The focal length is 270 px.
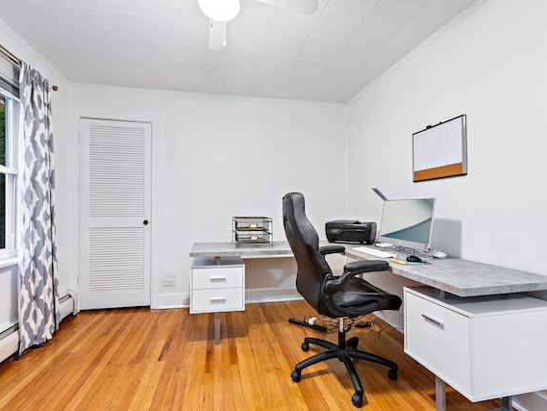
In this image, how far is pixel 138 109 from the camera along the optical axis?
297 centimetres

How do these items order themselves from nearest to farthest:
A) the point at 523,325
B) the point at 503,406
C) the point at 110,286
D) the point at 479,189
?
1. the point at 523,325
2. the point at 503,406
3. the point at 479,189
4. the point at 110,286

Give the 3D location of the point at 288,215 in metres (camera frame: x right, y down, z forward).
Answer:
(0.09, 0.06, 1.70)

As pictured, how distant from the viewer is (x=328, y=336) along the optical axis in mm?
2346

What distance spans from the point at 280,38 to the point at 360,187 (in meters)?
1.79

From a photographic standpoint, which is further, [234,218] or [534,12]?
[234,218]

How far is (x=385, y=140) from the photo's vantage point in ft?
8.93

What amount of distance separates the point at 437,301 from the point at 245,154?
2.43 meters

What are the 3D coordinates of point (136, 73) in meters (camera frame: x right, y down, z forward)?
(-1.33, -1.28, 2.64)

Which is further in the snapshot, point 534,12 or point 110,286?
point 110,286

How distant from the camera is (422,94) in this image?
2.25m

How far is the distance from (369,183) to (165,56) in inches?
91.4

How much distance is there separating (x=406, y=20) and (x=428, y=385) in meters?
2.40

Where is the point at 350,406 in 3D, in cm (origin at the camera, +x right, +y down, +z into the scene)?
(42, 110, 152)

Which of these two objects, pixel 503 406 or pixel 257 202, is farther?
pixel 257 202

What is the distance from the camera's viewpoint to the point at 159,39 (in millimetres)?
2100

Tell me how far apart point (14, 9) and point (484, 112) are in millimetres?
3089

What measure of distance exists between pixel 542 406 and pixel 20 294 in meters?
3.32

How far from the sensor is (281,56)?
2356mm

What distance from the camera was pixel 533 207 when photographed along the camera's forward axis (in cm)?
148

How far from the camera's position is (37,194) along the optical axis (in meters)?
2.13

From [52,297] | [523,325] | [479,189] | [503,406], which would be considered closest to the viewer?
[523,325]

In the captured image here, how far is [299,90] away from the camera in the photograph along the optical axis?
3.07m
